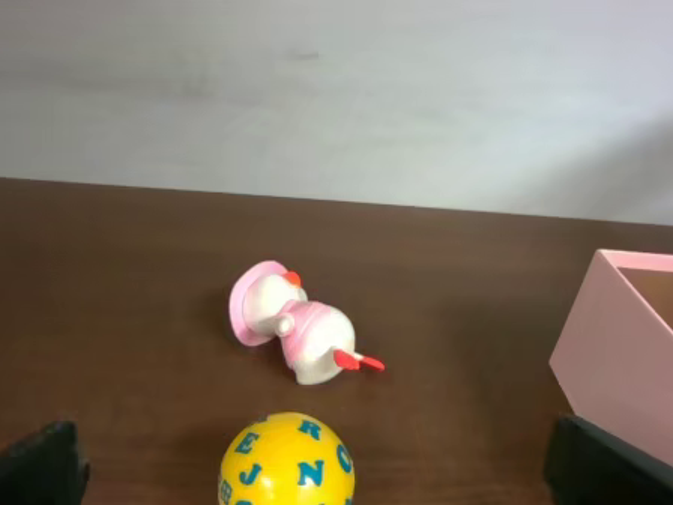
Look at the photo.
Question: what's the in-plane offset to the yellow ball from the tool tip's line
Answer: left 15 mm; down 107 mm

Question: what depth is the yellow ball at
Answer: 218 mm

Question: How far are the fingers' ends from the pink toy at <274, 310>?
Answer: 257 mm

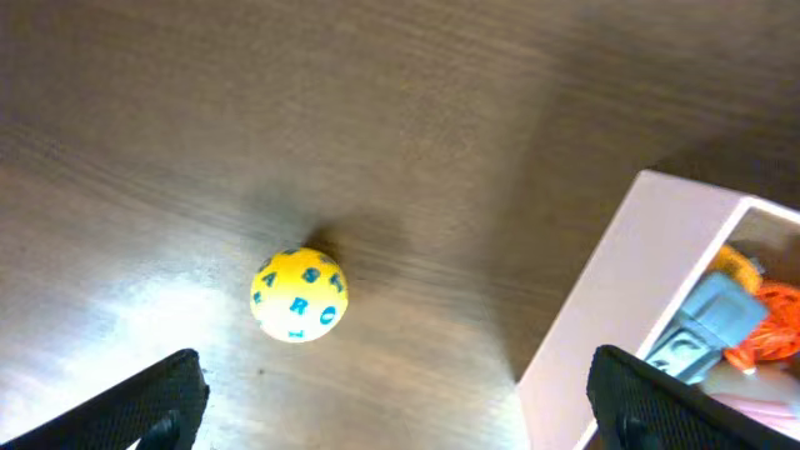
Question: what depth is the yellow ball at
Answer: 262 mm

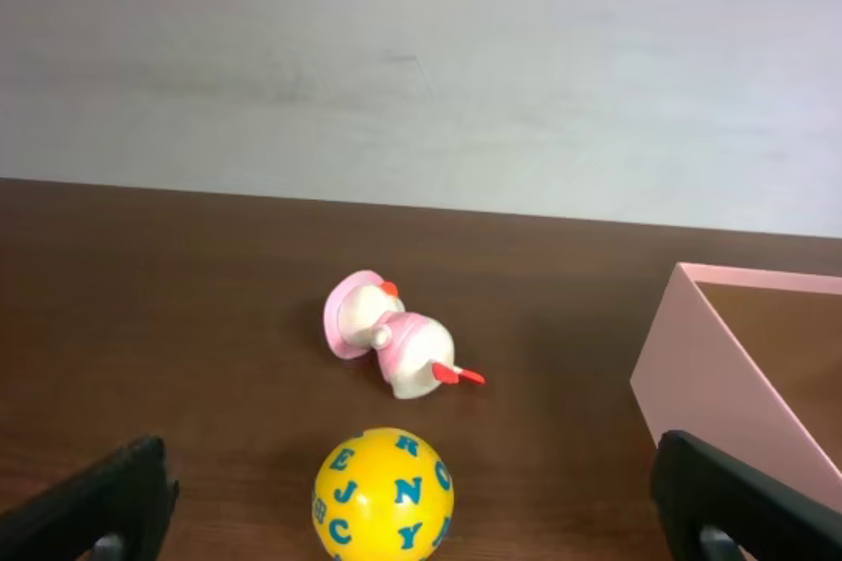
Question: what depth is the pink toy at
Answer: 349 mm

